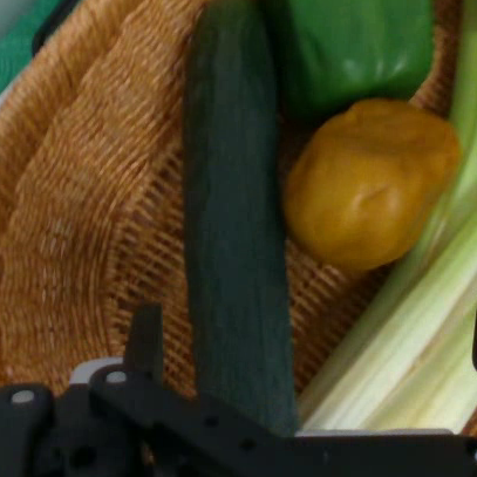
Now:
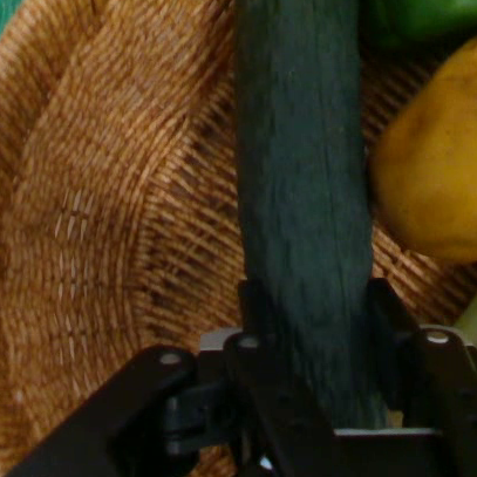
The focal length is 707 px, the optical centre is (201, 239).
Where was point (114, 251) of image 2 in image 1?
[87, 265]
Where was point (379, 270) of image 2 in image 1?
[300, 282]
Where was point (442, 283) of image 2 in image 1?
[351, 293]
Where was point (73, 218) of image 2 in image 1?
[55, 239]
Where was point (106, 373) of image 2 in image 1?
[78, 361]
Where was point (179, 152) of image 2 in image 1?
[141, 189]
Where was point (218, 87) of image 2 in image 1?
[172, 139]
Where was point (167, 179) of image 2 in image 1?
[130, 210]
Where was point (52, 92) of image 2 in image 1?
[38, 143]
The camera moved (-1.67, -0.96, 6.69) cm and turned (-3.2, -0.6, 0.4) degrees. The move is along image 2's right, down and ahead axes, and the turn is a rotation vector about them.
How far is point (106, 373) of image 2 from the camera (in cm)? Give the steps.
In image 1: (78, 361)
Lens distortion: small
Without the rotation = (78, 361) rotated by (3.2, 0.6, -0.4) degrees = (87, 321)
Disparity in y = 321 - 373 = -52 px
Pixels from centre = 321 - 239 = 82 px
Depth = (focal length · move down - pixels from centre · move ahead) / disparity = (707 · (-0.96) - 82 · 6.69) / (-52) = (-678.72 - 548.58) / (-52) = -1227.3 / (-52) = 23.6 cm
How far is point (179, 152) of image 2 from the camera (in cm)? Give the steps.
In image 1: (141, 189)
Lens distortion: small
Without the rotation = (141, 189) rotated by (3.2, 0.6, -0.4) degrees = (148, 150)
Disparity in x = 148 - 179 = -31 px
Pixels from centre = 148 - 201 = -53 px
Depth = (focal length · move right - pixels from centre · move ahead) / disparity = (707 · (-1.67) - (-53) · 6.69) / (-31) = (-1180.69 - (-354.57)) / (-31) = -826.12 / (-31) = 26.6 cm
